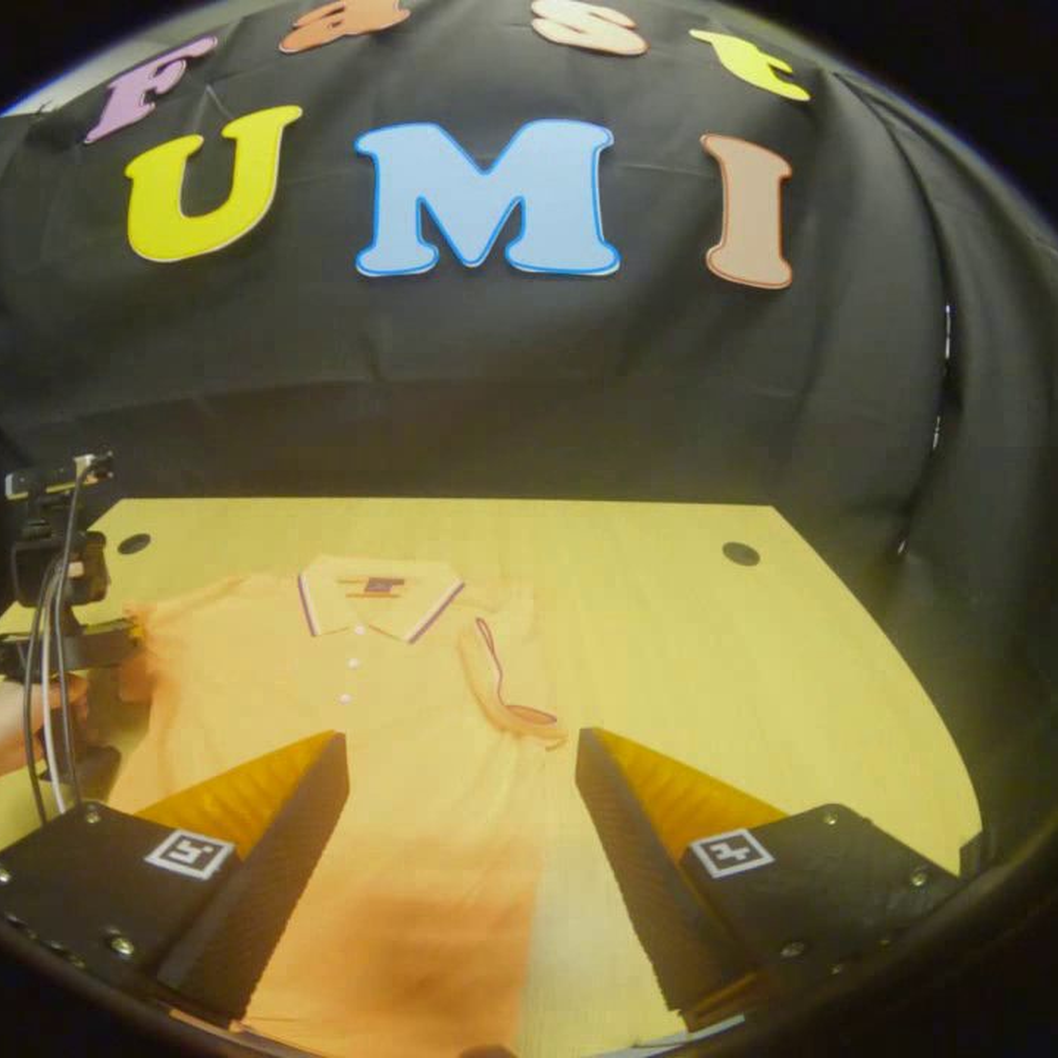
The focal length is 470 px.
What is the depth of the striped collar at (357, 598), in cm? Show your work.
Physical size ≈ 15.6 cm
Opposite edges: (300, 595), (447, 604)
Size in pixels = √((447 - 300)² + (604 - 595)²) = 147 px
Distance from the camera = focal length × physical size / size in pixels = 470 × 15.6 / 147 = 49.9 cm
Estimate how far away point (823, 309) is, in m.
0.47
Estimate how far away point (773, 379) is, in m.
0.56
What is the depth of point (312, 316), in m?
0.56
